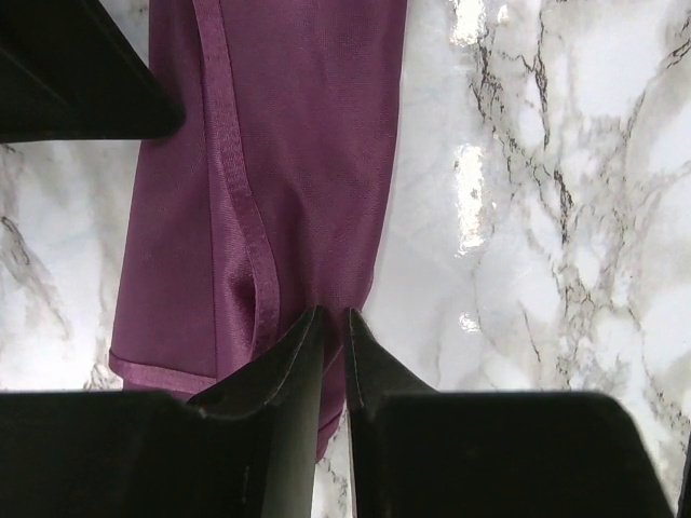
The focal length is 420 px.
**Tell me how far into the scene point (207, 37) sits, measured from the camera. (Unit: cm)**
15 centimetres

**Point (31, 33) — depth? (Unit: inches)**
4 inches

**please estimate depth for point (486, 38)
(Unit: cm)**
15 centimetres

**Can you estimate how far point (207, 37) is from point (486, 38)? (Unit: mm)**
100 millimetres

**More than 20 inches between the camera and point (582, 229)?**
No

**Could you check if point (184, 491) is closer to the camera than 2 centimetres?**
No

